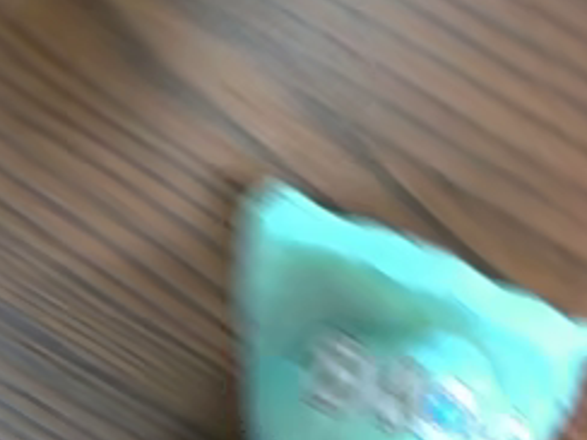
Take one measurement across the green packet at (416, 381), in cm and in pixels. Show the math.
Physical size ≈ 8.0 cm
Edges: (246, 374), (578, 388)
Apparent size = √((578 − 246)² + (388 − 374)²) = 332 px
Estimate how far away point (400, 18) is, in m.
0.17
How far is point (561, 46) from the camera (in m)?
0.18
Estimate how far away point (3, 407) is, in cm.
16.9
